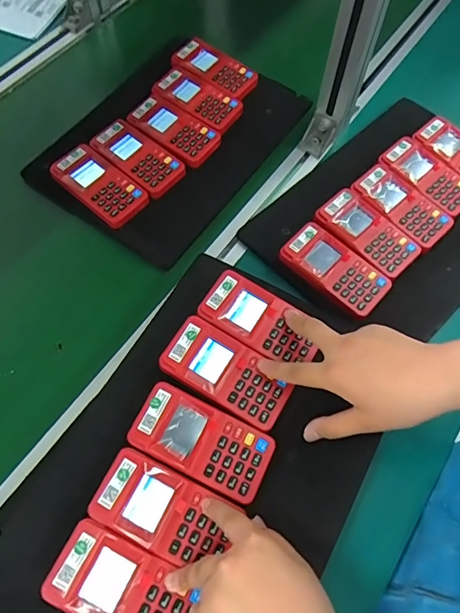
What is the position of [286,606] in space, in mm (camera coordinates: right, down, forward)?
(34, 181, 267)

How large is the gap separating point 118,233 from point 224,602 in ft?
1.322

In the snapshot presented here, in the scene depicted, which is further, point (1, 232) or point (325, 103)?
point (1, 232)

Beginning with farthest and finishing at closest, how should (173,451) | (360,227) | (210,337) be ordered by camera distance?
(360,227), (210,337), (173,451)

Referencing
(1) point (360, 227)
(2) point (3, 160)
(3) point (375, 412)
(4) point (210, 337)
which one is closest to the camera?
(3) point (375, 412)

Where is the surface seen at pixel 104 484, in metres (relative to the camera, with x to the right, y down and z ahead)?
(-0.105, 0.148, 0.371)

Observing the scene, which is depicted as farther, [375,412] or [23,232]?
[23,232]

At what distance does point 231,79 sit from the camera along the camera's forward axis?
0.638 metres

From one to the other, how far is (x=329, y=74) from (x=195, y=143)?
19.0 centimetres

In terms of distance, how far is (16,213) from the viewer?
0.834 m

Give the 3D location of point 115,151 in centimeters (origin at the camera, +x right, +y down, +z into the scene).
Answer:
(-14.8, -20.1, 57.5)

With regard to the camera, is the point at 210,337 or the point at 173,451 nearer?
the point at 173,451

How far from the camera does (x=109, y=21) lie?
73.9 cm

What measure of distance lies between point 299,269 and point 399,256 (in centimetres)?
11.8

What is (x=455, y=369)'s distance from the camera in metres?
0.321

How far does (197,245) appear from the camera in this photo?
0.621m

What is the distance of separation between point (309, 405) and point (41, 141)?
27.87 inches

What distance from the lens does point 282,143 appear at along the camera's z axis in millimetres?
622

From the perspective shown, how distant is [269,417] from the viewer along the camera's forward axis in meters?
0.406

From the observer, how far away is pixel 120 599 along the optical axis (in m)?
0.344

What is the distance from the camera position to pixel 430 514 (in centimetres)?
40.4

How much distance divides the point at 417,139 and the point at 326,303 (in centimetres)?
26.5

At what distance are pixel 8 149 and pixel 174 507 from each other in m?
0.725
